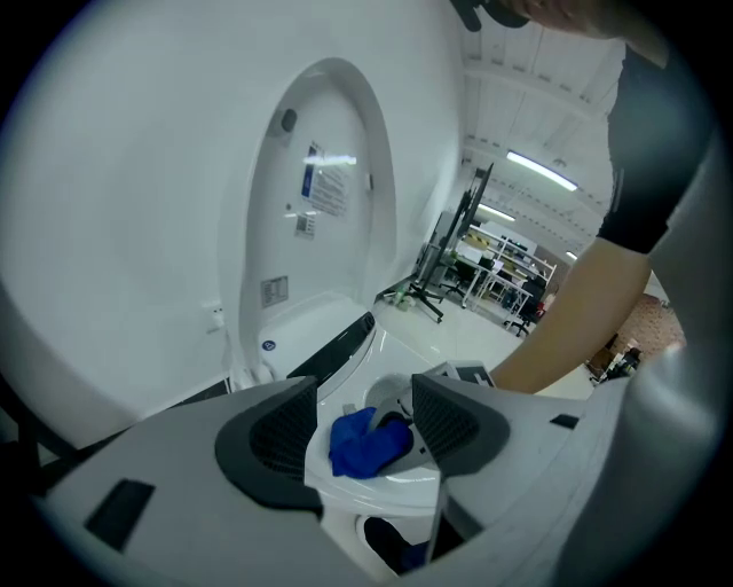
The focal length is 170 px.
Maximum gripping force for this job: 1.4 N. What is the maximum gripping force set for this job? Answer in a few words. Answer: 1.4 N
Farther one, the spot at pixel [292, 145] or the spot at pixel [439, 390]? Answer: Between the spot at pixel [292, 145] and the spot at pixel [439, 390], the greater distance from the camera belongs to the spot at pixel [292, 145].
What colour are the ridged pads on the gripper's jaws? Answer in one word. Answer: Black
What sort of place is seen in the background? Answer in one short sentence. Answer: It is an indoor workshop or office-like room with desks, chairs and ceiling lights.
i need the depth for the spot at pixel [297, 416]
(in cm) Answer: The distance from the camera to the spot at pixel [297, 416] is 6.8 cm.
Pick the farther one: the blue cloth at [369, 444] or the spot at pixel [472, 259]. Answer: Between the blue cloth at [369, 444] and the spot at pixel [472, 259], the one lying at greater depth is the spot at pixel [472, 259].
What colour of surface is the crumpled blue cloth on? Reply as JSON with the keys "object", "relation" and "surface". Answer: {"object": "blue cloth", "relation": "on", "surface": "white surface"}
